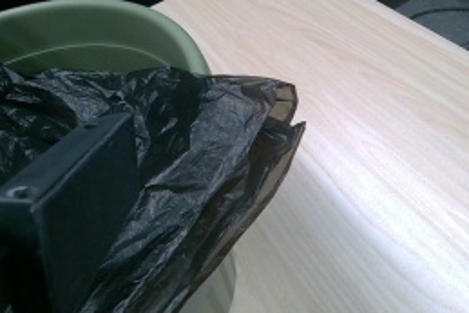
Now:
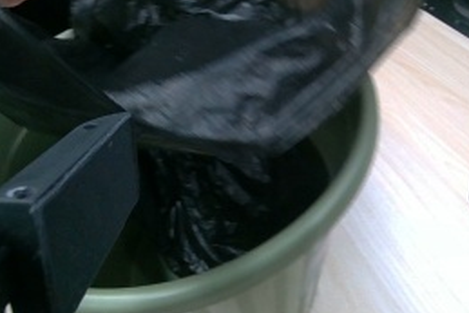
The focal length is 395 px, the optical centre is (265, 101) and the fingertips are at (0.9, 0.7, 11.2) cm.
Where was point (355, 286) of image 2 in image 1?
[271, 288]
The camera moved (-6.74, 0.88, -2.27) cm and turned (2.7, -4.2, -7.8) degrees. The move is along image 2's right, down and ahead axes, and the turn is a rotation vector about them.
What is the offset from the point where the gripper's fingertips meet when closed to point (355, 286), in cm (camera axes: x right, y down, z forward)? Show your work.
Match in image 1: (271, 288)
Lens distortion: small
Without the rotation = (271, 288) rotated by (-2.7, 4.2, 7.8) degrees = (273, 313)
Parallax in x = 273 - 355 = -82 px
Pixels from centre = 273 - 265 = 8 px
Depth = (focal length * move right - pixels from centre * move ahead) / parallax = (395 * (-6.74) - 8 * (-2.27)) / (-82) = (-2662.3 - (-18.16)) / (-82) = -2644.14 / (-82) = 32.2 cm
Right of the camera ~ 7.4 cm
Down from the camera ~ 15.3 cm
From the fingertips = (right, down, depth) - fingertips = (7.4, 15.3, 32.2) - (0.9, 0.7, 11.2) = (6.5, 14.6, 21.0) cm
If I closed now, would that point be between the fingertips? no
